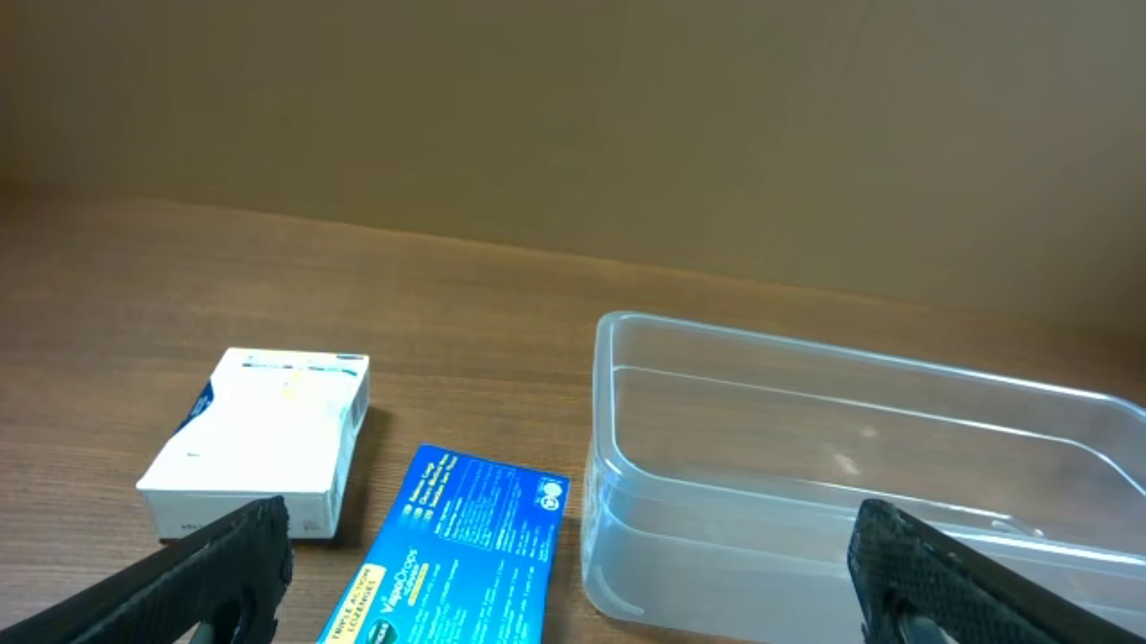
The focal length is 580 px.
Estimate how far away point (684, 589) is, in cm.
24.4
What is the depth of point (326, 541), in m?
0.278
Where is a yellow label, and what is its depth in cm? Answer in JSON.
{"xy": [364, 589], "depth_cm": 22.7}
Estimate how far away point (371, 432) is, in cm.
34.6
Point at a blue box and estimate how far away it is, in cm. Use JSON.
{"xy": [452, 580], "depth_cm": 23.7}
